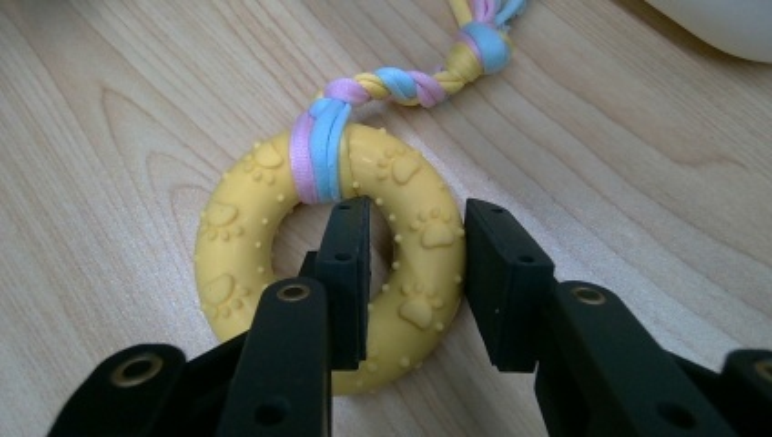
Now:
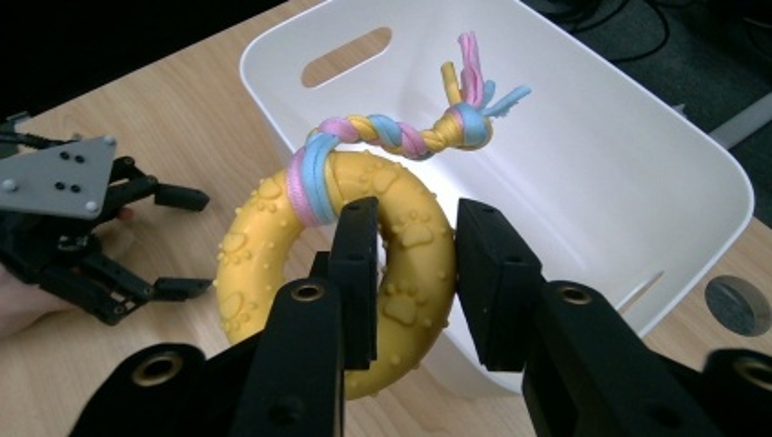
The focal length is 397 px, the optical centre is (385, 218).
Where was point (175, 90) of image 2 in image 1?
out of view
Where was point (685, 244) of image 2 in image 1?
out of view
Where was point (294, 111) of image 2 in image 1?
out of view
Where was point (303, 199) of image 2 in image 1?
moved
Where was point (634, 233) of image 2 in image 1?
out of view
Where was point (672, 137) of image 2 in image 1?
out of view
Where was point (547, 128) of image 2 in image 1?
out of view
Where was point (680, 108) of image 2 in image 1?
out of view
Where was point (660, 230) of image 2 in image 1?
out of view
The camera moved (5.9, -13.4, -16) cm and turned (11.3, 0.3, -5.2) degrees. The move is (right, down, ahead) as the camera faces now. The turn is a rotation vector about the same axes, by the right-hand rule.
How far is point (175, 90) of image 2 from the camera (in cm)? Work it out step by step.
Match in image 1: out of view, so can't triangulate
Depth ≈ 42.1 cm
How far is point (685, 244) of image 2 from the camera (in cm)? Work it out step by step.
Match in image 1: out of view, so can't triangulate
Depth ≈ 22.6 cm
